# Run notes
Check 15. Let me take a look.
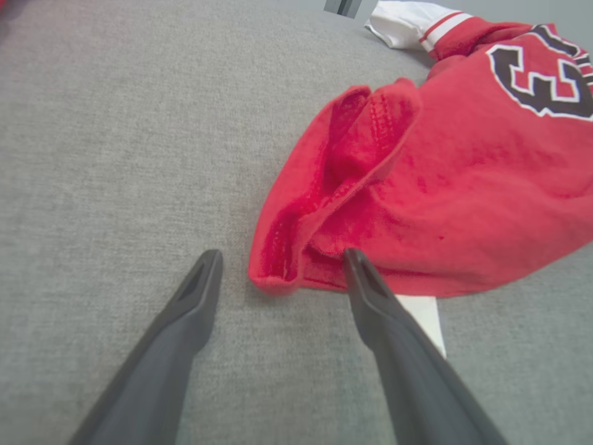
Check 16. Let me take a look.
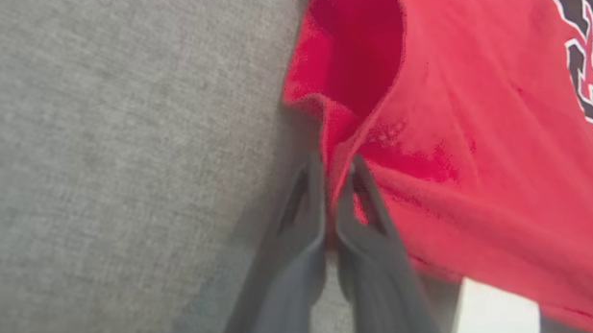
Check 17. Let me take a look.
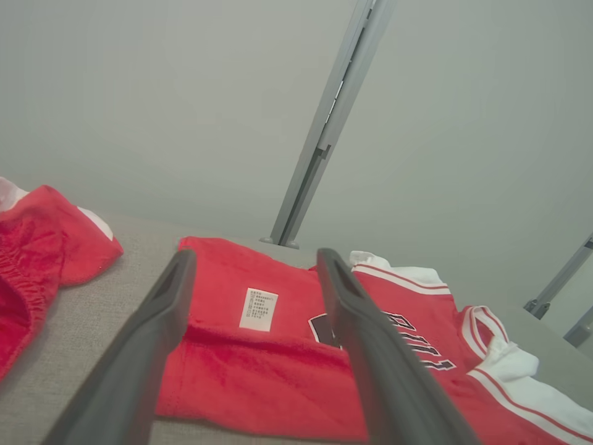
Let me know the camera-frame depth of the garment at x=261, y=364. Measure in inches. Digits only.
9.1
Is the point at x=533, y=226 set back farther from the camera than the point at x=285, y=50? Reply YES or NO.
YES
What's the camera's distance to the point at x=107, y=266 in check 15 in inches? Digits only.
3.8
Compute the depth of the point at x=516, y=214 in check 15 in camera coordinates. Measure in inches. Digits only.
4.7
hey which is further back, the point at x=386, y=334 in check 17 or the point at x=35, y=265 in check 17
point at x=35, y=265 in check 17
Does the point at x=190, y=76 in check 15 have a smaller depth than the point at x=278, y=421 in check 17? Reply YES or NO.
YES
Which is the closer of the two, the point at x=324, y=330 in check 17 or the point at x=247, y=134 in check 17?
point at x=324, y=330 in check 17
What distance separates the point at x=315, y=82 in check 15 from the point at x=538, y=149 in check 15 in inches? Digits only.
5.1
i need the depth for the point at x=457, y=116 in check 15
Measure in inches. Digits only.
5.5
